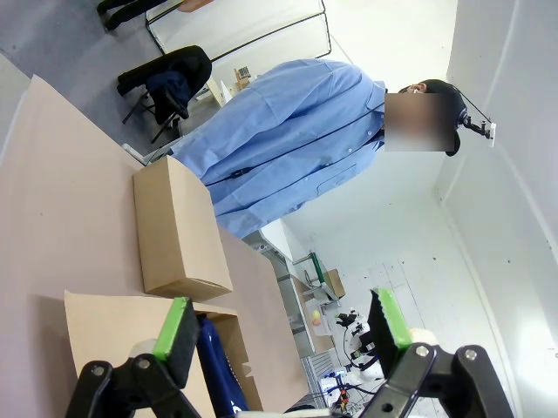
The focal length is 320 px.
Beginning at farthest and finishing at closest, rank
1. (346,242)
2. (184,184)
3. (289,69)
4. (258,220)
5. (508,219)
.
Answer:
(346,242) → (508,219) → (258,220) → (289,69) → (184,184)

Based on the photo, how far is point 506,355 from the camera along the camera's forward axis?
2.814 meters

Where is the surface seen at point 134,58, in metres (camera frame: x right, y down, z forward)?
(-1.228, -1.323, 2.283)

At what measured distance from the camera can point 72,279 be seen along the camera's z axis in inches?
13.36

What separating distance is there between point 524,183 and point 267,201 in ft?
8.342

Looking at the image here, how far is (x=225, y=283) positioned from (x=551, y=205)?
267.4 cm

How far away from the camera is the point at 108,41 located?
1.912 meters

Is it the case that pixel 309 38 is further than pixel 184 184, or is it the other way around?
pixel 309 38

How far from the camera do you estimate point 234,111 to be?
78.1 centimetres

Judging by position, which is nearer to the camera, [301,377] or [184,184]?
[184,184]

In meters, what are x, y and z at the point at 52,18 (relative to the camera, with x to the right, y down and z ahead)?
(-1.368, -1.181, 1.285)

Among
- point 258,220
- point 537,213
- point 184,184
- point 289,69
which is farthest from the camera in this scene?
point 537,213

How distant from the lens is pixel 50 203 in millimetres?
343

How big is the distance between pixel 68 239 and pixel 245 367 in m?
0.388

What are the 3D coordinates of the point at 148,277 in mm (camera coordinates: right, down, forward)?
(-212, 104, 481)

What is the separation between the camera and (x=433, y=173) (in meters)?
3.787

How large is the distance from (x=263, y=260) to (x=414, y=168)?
120.60 inches

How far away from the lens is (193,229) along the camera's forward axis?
1.786 feet

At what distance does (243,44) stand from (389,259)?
3033mm

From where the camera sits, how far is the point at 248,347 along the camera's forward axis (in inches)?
30.36

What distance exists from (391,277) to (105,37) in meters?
3.916

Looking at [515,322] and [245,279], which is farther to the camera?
[515,322]

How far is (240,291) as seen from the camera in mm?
882
